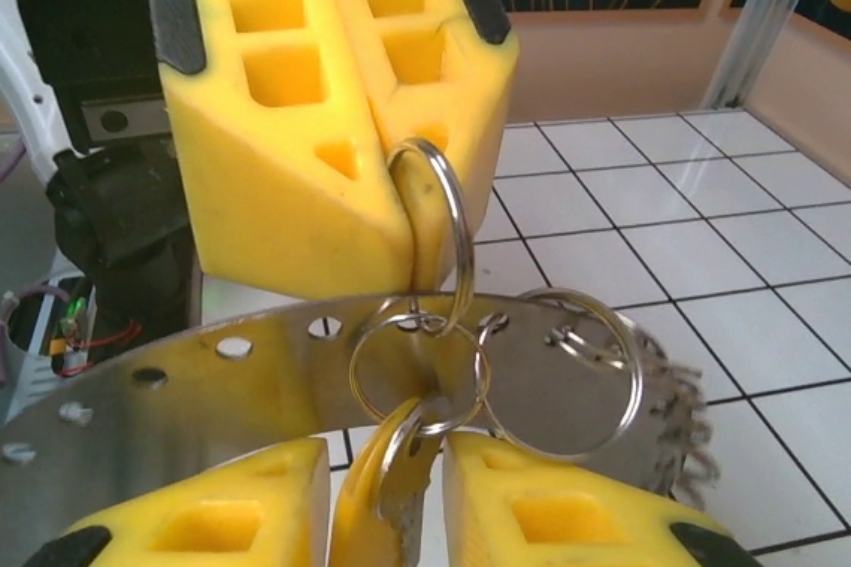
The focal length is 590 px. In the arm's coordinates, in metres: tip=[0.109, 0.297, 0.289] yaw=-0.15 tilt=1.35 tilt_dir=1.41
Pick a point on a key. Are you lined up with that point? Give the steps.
Key: pixel (381, 525)
Spot straight below the gripper: (385, 465)
Error right in the image ≈ 0.000 m
Error up in the image ≈ -0.010 m
Image right, in the arm's axes = (cos(yaw), sin(yaw)) = (cos(-0.15), sin(-0.15)) = (0.989, -0.149)
Image up, in the arm's axes = (-sin(yaw), cos(yaw)) = (0.149, 0.989)
Move = error right × image right + error up × image up = 0.000 × (0.989, -0.149) + (-0.010) × (0.149, 0.989) = (-0.001, -0.010) m
New position = tip + move = (0.109, 0.297) + (-0.001, -0.010) = (0.108, 0.287) m
Length of the move = √((-0.001)² + (-0.010)²) = 0.010 m
Lined up (within 0.02 m)? 0.010 < 0.02, so yes
